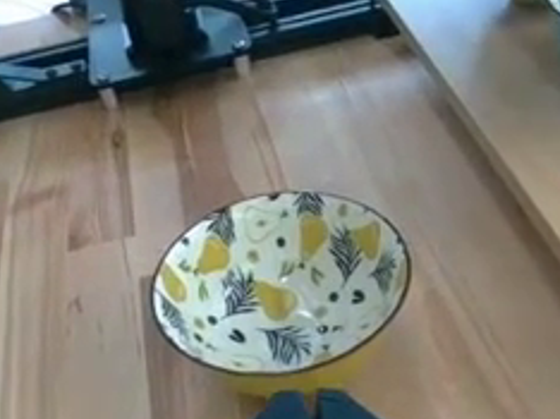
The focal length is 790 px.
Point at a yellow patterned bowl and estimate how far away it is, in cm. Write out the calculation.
Position in the image: (283, 276)
Edge pixels: (195, 226), (370, 343)
Size in pixels = sqrt((370 - 195)^2 + (343 - 226)^2) = 211 px
Actual size: about 10.4 cm
Depth = focal length * actual size / size in pixels = 790 * 10.4 / 211 = 38.9 cm
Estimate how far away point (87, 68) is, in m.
0.60
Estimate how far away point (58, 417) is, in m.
0.39
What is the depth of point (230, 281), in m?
0.41
